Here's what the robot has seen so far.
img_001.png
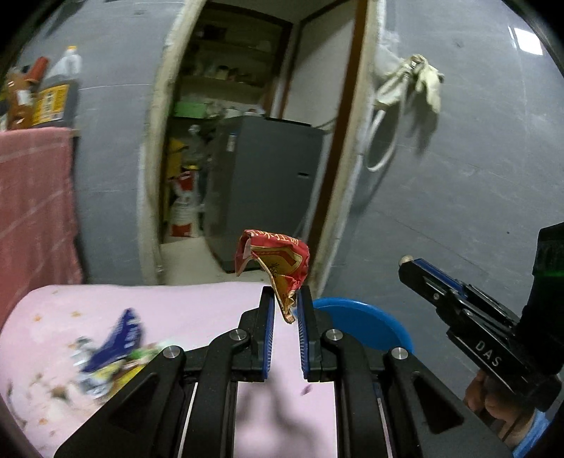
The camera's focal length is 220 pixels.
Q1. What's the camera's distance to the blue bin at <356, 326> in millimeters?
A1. Approx. 475 millimeters.

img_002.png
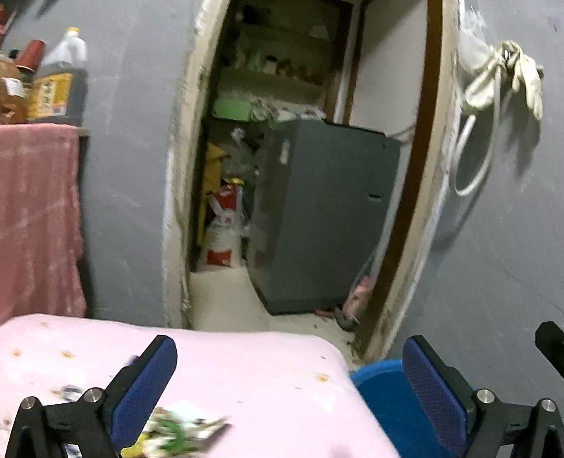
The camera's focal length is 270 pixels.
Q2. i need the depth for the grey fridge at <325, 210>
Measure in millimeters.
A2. Approx. 1068 millimeters.

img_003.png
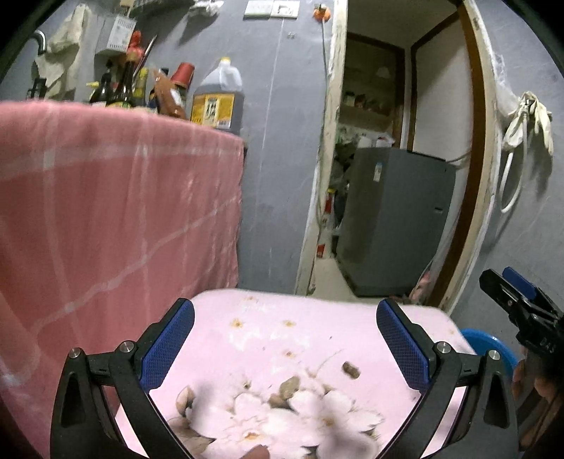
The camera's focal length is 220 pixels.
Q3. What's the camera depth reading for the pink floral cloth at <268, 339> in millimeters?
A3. Approx. 238 millimeters.

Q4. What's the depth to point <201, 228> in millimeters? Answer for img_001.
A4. Approx. 1560 millimeters.

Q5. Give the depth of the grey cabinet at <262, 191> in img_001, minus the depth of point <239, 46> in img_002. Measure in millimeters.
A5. -472 millimeters.

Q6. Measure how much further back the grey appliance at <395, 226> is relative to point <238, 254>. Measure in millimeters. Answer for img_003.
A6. Approx. 315 millimeters.

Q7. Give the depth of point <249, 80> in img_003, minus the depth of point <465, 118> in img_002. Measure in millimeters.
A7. -142 millimeters.

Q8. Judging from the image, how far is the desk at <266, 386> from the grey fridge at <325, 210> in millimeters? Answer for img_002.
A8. Approx. 894 millimeters.

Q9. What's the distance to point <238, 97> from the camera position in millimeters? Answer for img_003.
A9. Approx. 473 millimeters.

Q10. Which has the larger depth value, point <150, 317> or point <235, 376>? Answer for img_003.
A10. Point <150, 317>.

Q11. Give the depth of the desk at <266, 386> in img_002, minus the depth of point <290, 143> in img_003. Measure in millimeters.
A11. -349 millimeters.

